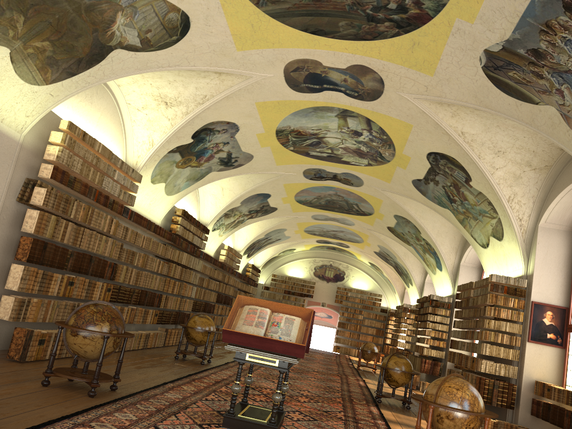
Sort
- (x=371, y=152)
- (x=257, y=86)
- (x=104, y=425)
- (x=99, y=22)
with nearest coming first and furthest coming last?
(x=104, y=425), (x=99, y=22), (x=257, y=86), (x=371, y=152)

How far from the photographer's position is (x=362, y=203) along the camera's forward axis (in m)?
22.1

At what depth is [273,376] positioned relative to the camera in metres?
14.5

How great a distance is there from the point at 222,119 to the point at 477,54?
7.32m

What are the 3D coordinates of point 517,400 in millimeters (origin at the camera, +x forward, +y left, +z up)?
(11935, -5580, -4251)

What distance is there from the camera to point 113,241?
506 inches

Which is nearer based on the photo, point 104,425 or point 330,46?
point 104,425

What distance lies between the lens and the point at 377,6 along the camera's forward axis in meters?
8.89

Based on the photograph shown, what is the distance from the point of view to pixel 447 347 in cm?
1989

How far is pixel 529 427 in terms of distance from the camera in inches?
458

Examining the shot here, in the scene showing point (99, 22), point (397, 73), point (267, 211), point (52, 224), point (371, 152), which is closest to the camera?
point (99, 22)

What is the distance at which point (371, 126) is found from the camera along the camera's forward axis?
13.9 meters

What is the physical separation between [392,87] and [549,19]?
4.43m

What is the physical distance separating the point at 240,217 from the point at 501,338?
14308 millimetres

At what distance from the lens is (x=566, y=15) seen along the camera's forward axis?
6.99m

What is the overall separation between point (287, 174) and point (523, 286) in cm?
1000

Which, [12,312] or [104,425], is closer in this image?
[104,425]

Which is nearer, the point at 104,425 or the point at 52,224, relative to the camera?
the point at 104,425

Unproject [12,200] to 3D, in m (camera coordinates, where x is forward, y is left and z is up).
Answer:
(9.74, 5.38, 0.46)

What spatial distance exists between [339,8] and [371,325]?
30106mm

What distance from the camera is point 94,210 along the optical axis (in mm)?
11637

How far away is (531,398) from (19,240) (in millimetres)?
11836

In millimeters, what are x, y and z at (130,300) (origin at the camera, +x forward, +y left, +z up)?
(14541, 4551, -2227)
